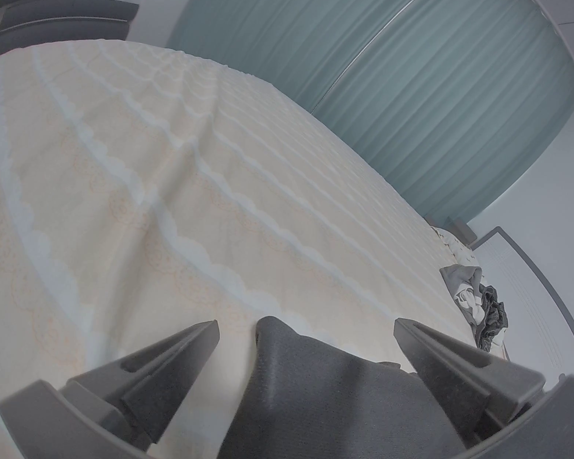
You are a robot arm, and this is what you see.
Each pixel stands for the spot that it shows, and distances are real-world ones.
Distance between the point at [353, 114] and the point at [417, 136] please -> about 52.2 cm
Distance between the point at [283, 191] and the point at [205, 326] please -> about 18.4 cm
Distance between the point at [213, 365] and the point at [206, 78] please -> about 53.9 cm
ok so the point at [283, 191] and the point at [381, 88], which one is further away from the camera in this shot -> the point at [381, 88]
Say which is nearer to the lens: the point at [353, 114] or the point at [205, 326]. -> the point at [205, 326]
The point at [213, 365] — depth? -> about 8.2 cm
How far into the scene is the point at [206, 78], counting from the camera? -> about 37.0 cm
